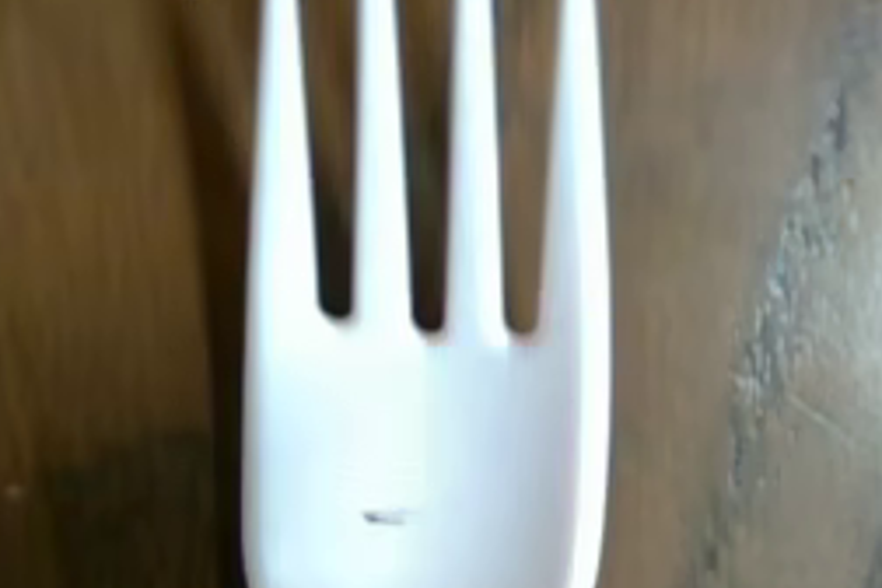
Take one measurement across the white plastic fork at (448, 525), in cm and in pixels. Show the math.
True span: about 2.5 cm
Edges: (243, 525), (600, 525)
Span in the image = 600 - 243 = 357 px
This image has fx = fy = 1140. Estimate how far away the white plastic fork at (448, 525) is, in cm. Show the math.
Depth = focal length * true span / span in the image = 1140 * 2.5 / 357 = 8.0 cm
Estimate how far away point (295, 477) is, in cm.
7.9
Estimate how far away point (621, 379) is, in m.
0.080
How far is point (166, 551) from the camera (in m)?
0.085
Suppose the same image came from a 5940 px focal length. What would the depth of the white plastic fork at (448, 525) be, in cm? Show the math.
Depth = focal length * true span / span in the image = 5940 * 2.5 / 357 = 41.6 cm
